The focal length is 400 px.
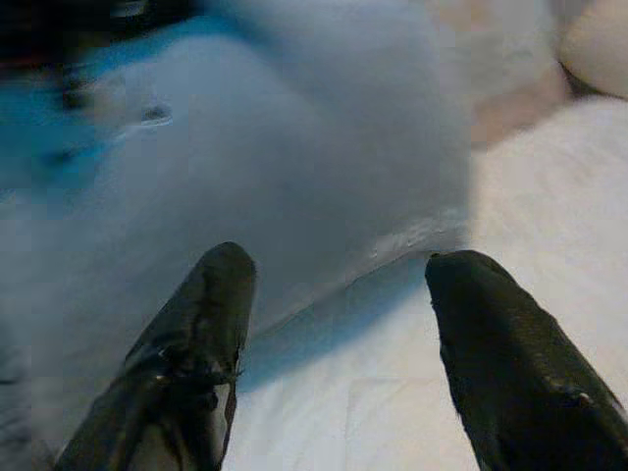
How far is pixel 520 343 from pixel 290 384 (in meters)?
0.259

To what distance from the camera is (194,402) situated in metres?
0.062

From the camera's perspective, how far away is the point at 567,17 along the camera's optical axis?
867 mm

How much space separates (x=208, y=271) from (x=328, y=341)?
0.865 ft

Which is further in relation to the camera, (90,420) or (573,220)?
(573,220)

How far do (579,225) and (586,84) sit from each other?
60.6 cm

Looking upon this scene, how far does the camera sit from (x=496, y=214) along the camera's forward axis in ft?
1.619

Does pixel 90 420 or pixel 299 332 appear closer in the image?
pixel 90 420

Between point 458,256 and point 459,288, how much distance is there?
0.011m

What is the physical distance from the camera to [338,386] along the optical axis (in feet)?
0.963

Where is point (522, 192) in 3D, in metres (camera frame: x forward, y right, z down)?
(0.537, 0.285, -0.054)

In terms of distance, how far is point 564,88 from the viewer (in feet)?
2.959

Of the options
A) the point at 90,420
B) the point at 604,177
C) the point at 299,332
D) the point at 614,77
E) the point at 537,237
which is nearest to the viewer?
the point at 90,420

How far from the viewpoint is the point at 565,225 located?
0.462 meters

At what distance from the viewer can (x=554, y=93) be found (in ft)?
2.877

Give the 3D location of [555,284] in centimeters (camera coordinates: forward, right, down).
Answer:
(37.5, 23.1, 4.8)

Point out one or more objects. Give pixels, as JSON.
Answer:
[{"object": "cushion", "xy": [284, 156]}]

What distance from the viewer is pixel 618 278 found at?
37.7 cm
